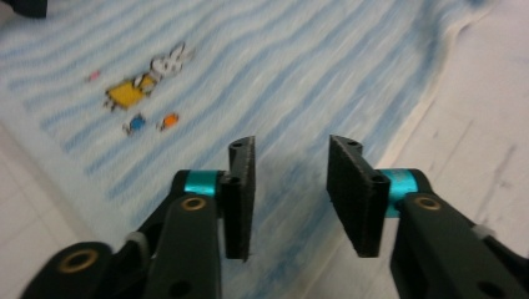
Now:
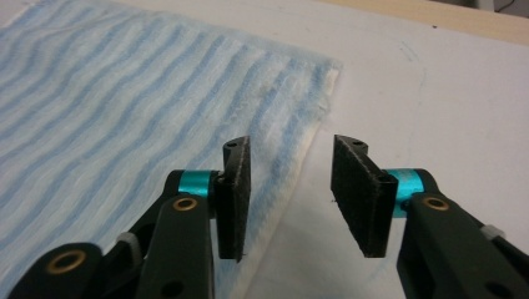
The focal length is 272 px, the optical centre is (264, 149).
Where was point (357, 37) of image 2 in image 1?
out of view
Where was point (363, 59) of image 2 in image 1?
out of view
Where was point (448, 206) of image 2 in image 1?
on the gripper
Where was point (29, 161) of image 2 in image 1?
out of view
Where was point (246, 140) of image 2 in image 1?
on the gripper
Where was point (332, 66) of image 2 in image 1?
out of view
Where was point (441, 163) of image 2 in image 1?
out of view
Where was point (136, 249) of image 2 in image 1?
on the gripper
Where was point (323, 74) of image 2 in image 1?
out of view
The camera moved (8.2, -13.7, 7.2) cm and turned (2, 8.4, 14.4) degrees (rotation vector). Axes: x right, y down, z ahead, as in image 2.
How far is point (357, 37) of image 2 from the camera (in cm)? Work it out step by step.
Match in image 1: out of view, so can't triangulate
Depth by eye ~ 19.2 cm
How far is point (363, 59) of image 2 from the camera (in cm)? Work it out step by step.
Match in image 1: out of view, so can't triangulate
Depth by eye ~ 18.0 cm
